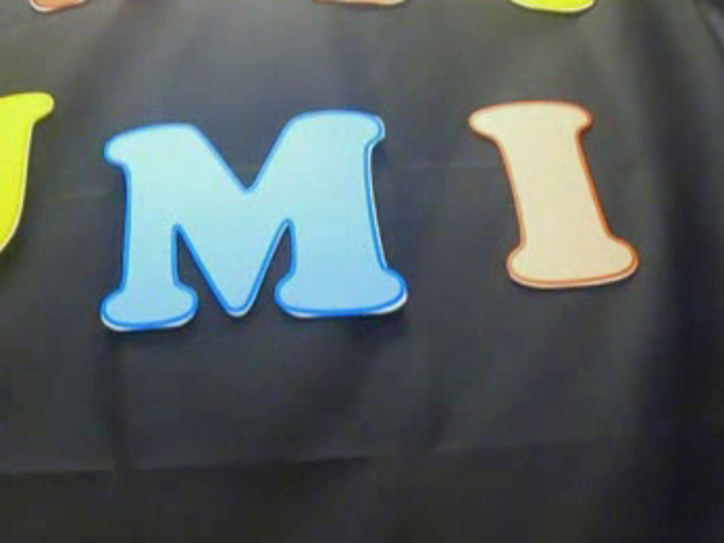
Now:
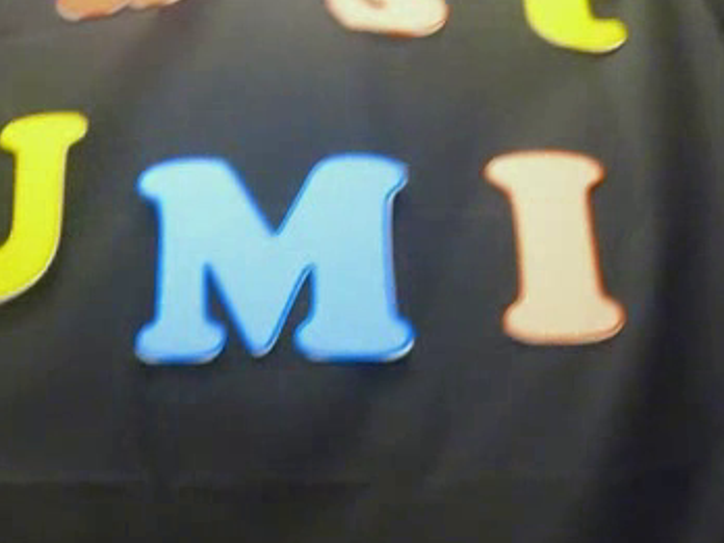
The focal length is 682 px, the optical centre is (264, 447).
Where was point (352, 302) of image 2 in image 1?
[336, 254]
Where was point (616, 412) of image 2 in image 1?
[644, 363]
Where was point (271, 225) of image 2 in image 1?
[244, 183]
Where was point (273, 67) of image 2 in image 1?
[242, 40]
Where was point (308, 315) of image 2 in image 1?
[289, 270]
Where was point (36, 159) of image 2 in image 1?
[2, 136]
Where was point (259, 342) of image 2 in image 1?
[236, 301]
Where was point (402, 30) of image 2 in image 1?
[369, 0]
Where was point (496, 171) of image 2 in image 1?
[479, 122]
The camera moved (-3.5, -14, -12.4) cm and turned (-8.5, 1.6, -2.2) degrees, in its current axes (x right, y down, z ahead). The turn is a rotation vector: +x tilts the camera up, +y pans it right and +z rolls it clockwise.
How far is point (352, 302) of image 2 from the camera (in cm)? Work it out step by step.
In image 1: (336, 254)
Lens distortion: too large to triangulate
Depth by eye ≈ 79.8 cm
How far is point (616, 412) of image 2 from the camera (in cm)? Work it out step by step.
In image 1: (644, 363)
Lens distortion: too large to triangulate
Depth by eye ≈ 77.6 cm
